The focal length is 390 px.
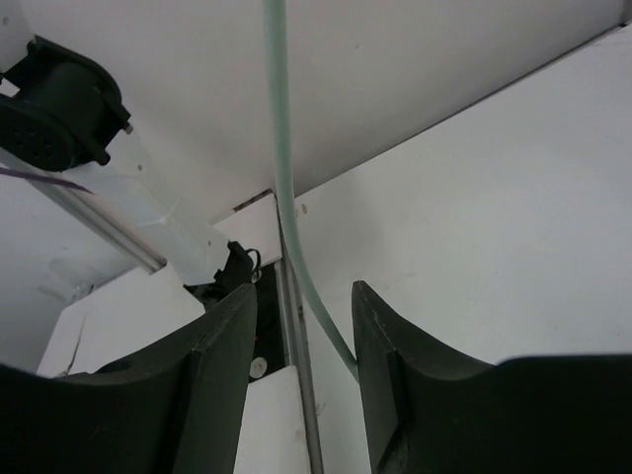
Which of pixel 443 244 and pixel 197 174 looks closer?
pixel 443 244

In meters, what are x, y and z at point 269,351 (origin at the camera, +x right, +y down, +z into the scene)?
(-0.068, 0.155, 0.545)

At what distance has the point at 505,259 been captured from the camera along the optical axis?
18.19 inches

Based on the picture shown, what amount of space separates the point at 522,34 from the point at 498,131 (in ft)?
0.784

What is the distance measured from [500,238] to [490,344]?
141mm

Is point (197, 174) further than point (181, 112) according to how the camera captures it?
Yes

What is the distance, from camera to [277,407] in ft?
1.577

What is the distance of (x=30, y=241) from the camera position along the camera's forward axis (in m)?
0.848

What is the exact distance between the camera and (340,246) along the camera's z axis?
0.614m

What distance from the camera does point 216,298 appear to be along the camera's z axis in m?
0.497

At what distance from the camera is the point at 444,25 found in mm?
657

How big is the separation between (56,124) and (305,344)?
0.375m

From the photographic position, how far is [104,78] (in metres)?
0.361

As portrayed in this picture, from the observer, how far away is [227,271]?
1.634 feet

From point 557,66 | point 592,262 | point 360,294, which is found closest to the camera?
point 360,294

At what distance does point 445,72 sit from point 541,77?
0.161 meters

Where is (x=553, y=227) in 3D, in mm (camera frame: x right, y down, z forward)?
(277, -14, 455)
